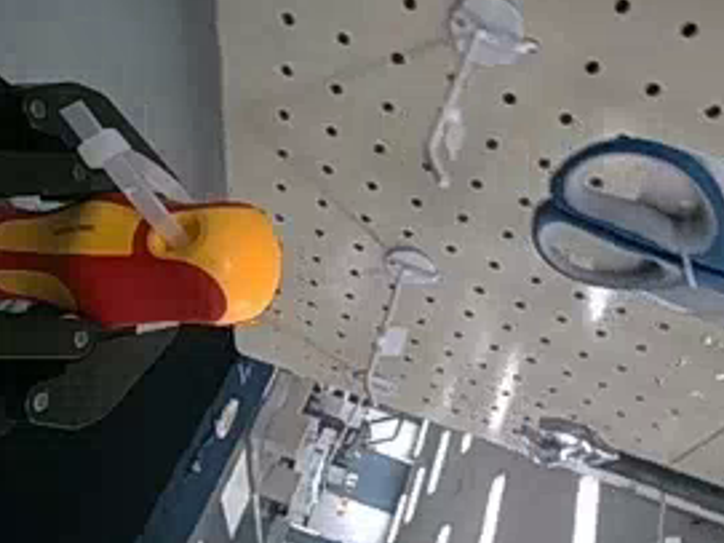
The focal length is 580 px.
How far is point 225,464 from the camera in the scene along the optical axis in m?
2.09

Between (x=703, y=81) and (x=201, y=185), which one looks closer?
(x=703, y=81)

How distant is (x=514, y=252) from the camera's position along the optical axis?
1.142 feet

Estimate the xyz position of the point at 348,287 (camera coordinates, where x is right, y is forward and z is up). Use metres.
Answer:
(-0.009, 0.433, -0.012)

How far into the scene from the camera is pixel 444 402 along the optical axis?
1.684 ft

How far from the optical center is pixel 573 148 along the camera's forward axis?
28.1 cm

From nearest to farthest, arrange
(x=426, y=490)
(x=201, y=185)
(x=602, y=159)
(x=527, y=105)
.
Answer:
(x=602, y=159)
(x=527, y=105)
(x=201, y=185)
(x=426, y=490)

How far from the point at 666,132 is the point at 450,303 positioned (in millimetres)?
190

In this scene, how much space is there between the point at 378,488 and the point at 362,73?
4028mm

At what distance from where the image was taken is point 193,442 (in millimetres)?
1609

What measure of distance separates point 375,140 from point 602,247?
0.15 metres

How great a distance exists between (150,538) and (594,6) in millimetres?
1608

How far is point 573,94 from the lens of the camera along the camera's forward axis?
26.1 centimetres

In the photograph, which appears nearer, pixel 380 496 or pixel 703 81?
pixel 703 81

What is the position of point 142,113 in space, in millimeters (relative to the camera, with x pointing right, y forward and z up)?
(-155, 428, 113)

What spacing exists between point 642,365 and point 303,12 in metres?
0.31

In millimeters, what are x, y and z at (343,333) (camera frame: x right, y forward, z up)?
(-14, 482, -50)

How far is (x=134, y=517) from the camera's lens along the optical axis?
4.727ft

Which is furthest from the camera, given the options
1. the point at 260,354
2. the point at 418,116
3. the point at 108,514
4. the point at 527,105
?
the point at 108,514

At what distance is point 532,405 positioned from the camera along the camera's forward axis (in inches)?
18.56

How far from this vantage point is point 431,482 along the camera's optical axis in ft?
12.47

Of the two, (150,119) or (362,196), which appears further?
(150,119)

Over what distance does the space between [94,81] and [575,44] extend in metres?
0.33
